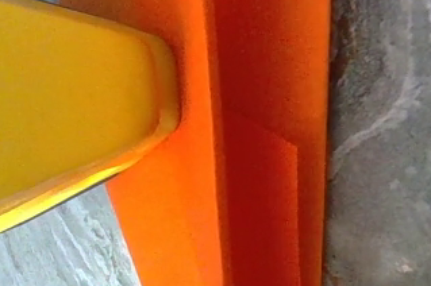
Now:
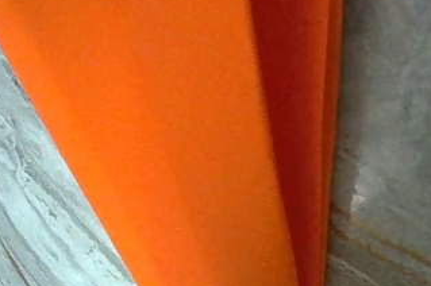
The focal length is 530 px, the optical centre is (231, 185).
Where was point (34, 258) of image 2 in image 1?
out of view
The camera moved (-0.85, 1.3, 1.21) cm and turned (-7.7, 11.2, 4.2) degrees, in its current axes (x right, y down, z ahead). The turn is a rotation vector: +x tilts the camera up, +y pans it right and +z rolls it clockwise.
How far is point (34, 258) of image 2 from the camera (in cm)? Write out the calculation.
Same point in image 1: out of view, so can't triangulate
Depth by eye ~ 13.8 cm
